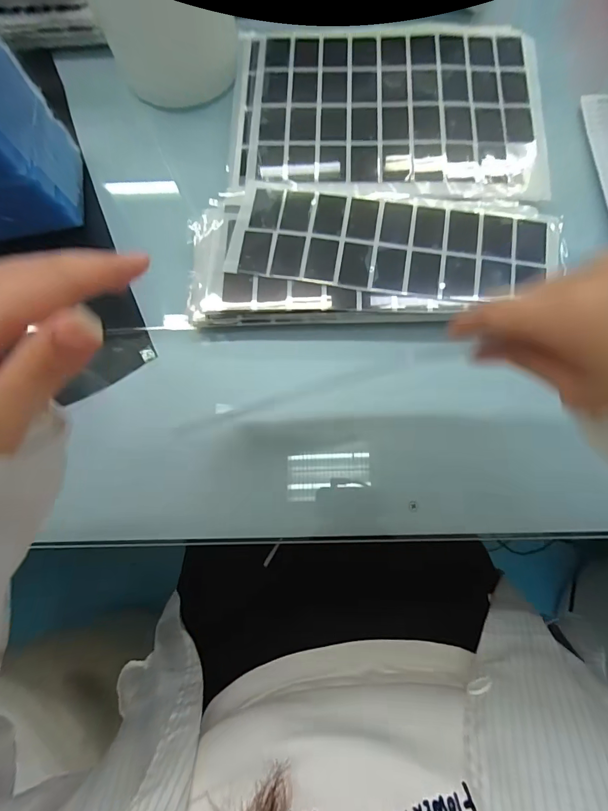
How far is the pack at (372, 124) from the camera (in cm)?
36.9
